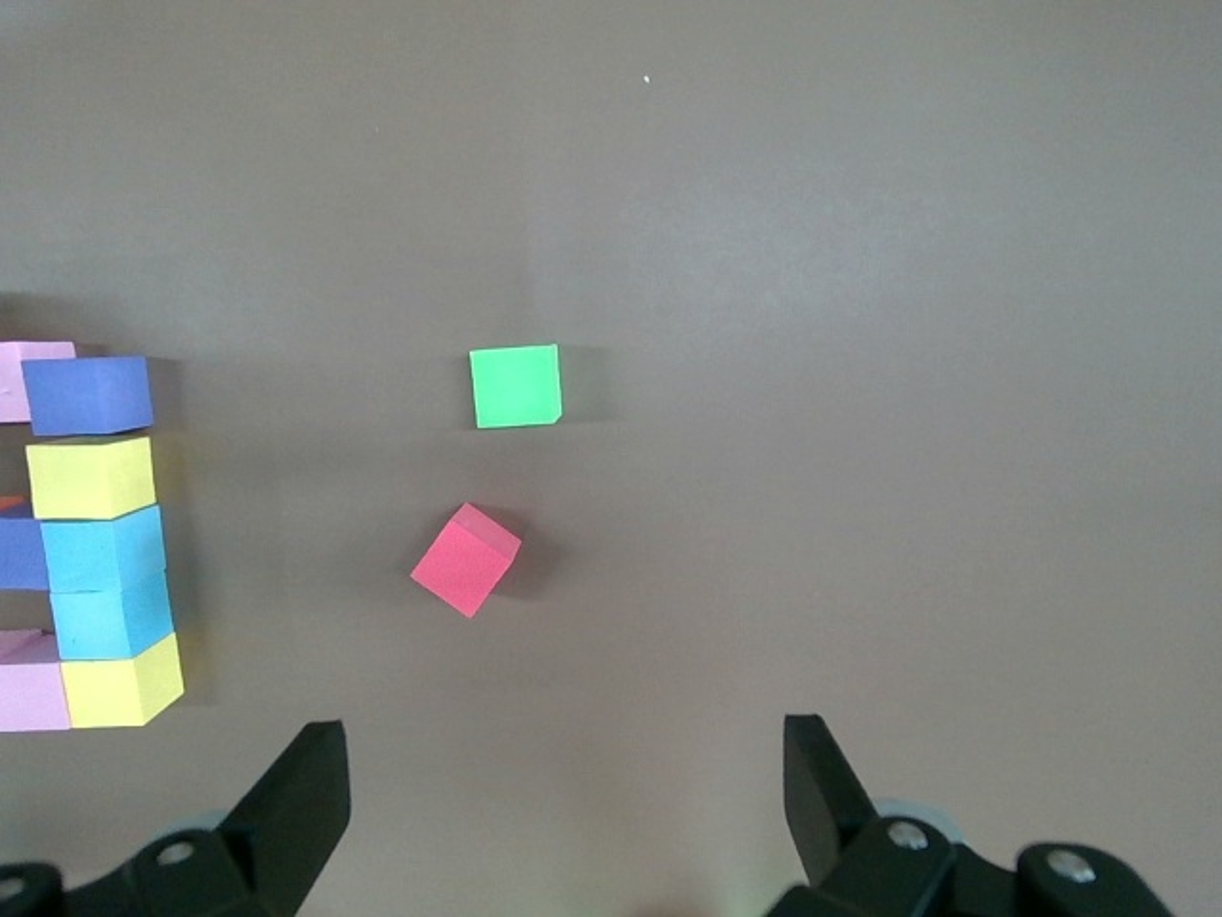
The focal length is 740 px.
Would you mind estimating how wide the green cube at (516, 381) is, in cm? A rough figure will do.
7 centimeters
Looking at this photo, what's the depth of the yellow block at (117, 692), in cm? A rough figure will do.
61 centimeters
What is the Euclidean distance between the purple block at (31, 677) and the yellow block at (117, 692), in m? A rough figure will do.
0.07 meters
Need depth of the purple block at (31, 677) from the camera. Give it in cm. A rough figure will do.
61 centimeters
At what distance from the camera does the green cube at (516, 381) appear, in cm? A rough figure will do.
57 centimeters
